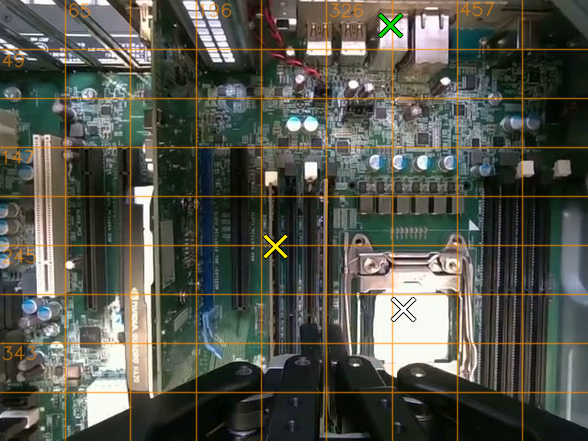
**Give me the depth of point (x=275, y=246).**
Roughly 19.7 centimetres.

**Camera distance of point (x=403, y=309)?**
I'd say 20.1 centimetres.

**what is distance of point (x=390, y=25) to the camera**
Depth: 17.4 centimetres.

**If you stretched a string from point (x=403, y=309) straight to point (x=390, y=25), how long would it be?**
That's roughly 14.7 centimetres.

